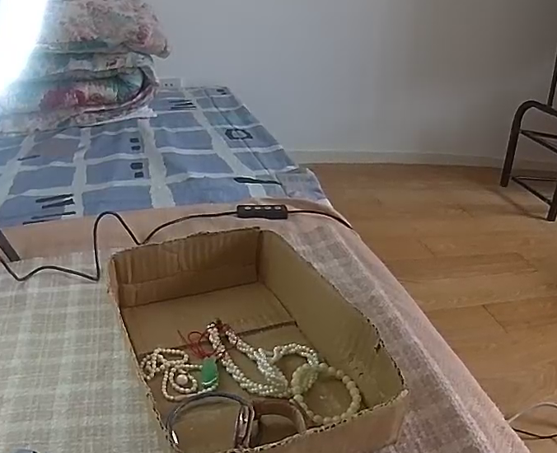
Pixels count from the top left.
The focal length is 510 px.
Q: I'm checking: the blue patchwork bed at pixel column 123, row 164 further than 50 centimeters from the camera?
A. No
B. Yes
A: B
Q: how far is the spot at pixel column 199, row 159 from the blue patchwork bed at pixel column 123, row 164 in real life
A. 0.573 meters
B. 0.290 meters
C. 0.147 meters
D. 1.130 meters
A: C
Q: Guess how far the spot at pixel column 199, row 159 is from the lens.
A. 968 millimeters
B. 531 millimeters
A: A
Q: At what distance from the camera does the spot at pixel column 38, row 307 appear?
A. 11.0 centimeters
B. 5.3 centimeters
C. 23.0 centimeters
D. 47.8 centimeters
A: D
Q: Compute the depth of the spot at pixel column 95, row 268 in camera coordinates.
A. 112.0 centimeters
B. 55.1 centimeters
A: B
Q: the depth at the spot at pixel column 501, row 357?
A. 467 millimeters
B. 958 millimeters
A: B
